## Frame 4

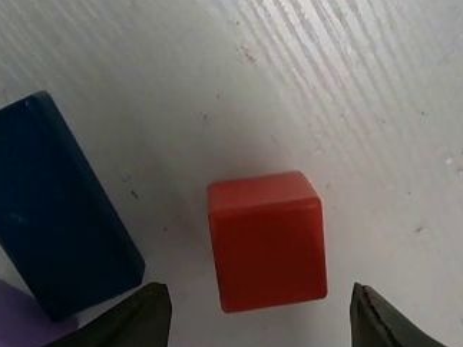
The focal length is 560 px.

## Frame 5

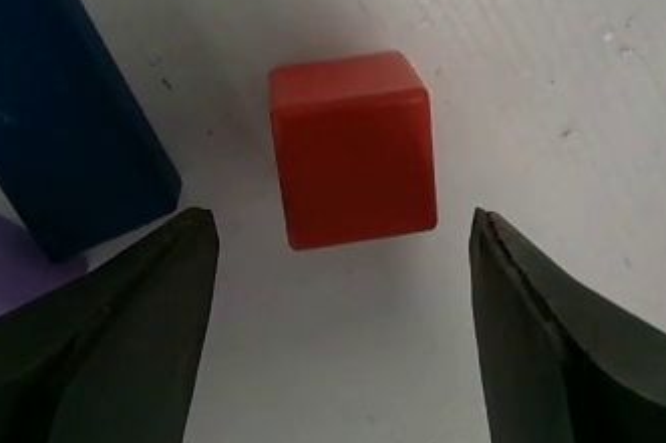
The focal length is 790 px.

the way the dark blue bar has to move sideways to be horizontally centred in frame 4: right.
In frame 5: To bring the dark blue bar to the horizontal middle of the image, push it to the right.
